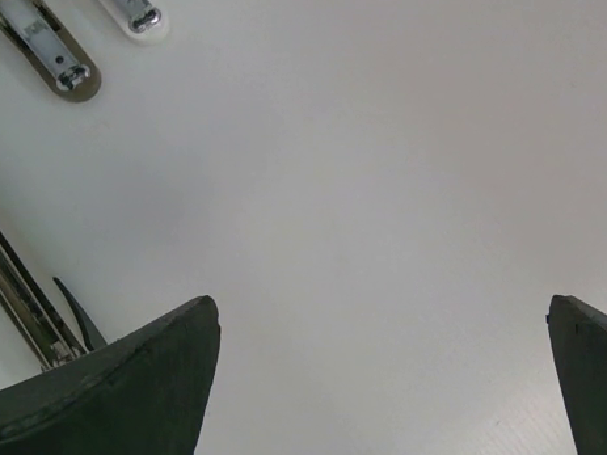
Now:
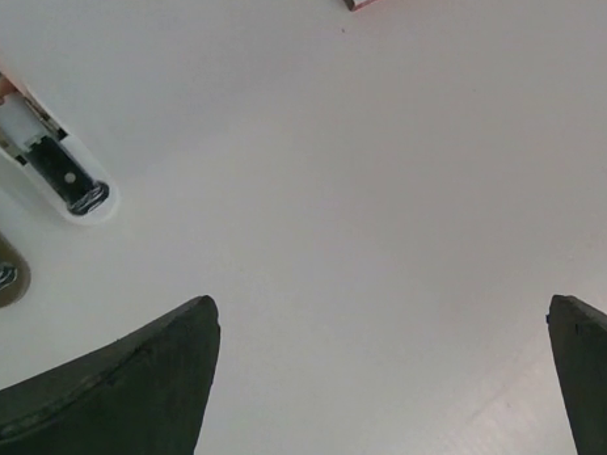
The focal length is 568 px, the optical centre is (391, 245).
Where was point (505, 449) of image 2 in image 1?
[491, 258]
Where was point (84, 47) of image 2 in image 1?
out of view
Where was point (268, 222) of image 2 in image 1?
[285, 51]
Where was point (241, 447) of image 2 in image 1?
[258, 230]
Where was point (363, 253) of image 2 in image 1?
[364, 80]
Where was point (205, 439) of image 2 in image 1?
[228, 220]
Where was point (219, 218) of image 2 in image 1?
[246, 46]
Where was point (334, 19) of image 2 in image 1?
out of view
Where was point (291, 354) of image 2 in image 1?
[301, 158]
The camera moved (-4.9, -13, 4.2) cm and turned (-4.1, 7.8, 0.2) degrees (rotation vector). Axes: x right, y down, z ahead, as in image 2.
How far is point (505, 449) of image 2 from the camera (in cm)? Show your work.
In image 1: (491, 258)
Lens distortion: small
Corrected for the turn = (491, 258) rotated by (4.1, -7.8, -0.2) degrees = (413, 217)
Parallax in y = 217 - 449 = -232 px
Pixels from centre = 217 - 245 = -28 px
Depth = (focal length * move down - pixels from centre * move ahead) / parallax = (568 * (-13) - (-28) * 4.2) / (-232) = (-7384 - (-117.6)) / (-232) = -7266.4 / (-232) = 31.3 cm
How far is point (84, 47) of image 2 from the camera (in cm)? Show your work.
In image 1: out of view, so can't triangulate
Estimated depth: about 26.1 cm
